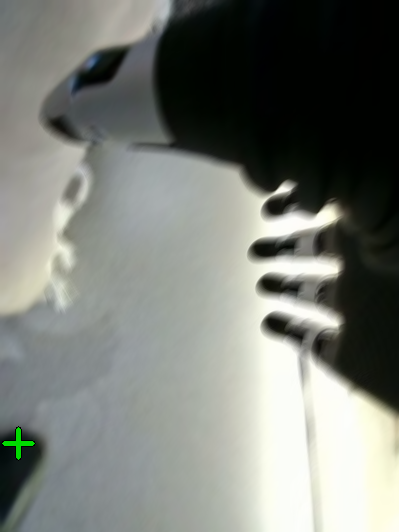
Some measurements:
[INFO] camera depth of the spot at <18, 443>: 0.25 metres
